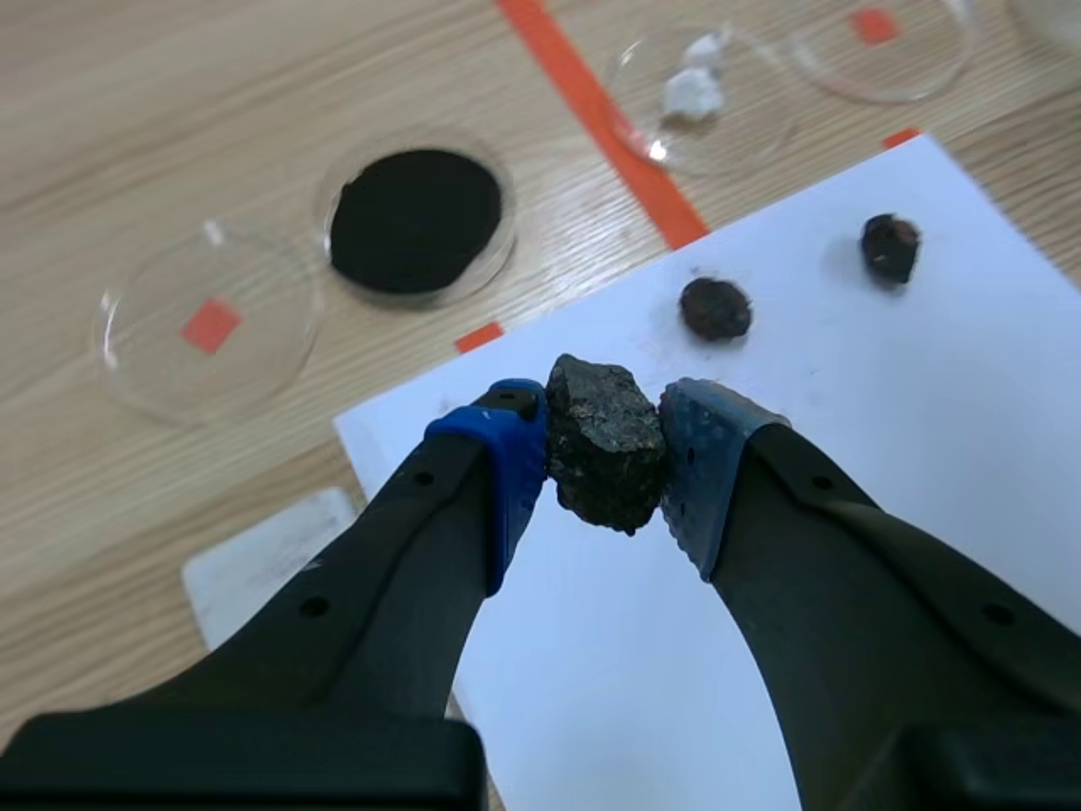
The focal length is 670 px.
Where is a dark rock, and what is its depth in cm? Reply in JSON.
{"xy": [603, 436], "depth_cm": 13.6}
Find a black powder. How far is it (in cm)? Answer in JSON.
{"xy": [418, 222], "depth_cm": 29.7}
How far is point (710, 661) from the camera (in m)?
0.229
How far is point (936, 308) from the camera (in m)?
0.275
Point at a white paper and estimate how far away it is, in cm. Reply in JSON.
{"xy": [946, 338], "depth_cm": 27.0}
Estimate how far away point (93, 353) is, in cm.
28.3
